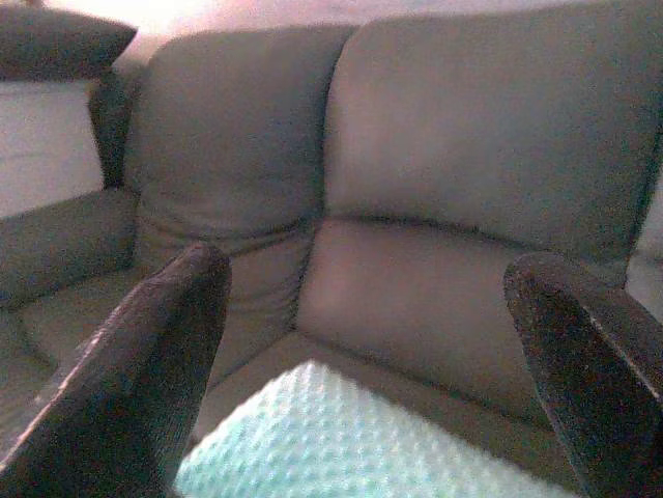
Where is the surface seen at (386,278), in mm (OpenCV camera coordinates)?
(99, 55, 742)

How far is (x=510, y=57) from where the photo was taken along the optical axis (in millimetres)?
589

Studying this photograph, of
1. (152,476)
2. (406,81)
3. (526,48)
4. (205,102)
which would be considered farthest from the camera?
(205,102)

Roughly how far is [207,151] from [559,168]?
25.42 inches

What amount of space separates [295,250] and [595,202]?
0.542 m

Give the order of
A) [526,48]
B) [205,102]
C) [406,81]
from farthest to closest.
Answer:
[205,102] > [406,81] > [526,48]

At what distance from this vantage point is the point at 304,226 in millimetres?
885

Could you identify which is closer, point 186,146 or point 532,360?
point 532,360

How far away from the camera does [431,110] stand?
0.651m

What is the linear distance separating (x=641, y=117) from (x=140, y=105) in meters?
0.965

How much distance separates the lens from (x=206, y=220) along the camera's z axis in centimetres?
90.4

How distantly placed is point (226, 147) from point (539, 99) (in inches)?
22.39

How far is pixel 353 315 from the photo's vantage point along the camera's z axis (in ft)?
2.519

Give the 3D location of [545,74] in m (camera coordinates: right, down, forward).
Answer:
(0.291, -0.235, 0.565)

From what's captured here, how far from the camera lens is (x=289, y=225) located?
0.881m

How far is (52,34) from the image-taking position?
3.014 feet

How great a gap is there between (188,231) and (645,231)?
2.708ft

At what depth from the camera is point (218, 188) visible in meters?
0.878

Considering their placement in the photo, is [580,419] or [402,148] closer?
[580,419]

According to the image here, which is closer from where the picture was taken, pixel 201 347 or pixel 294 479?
pixel 201 347

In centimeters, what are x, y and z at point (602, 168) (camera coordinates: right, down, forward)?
(36.2, -10.5, 55.6)

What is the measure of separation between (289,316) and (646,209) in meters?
0.631

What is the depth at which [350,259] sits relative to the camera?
79.7cm
